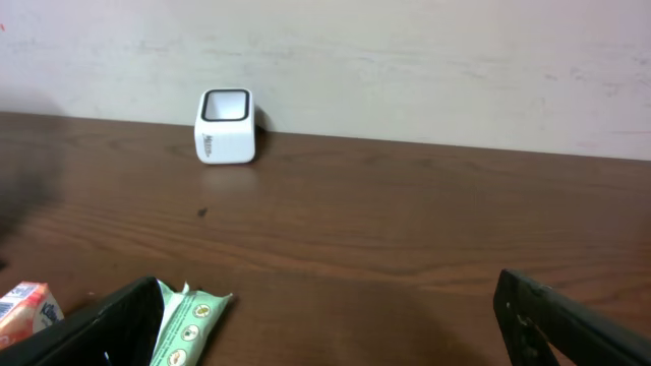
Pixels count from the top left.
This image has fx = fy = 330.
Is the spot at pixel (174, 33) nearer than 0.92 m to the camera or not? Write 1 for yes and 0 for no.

1

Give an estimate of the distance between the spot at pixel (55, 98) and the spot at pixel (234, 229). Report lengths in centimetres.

About 57.0 cm.

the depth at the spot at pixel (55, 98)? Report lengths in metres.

About 0.664 m.

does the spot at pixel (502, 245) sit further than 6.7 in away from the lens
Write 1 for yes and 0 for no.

1

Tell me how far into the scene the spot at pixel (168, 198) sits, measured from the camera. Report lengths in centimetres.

About 43.1 cm.

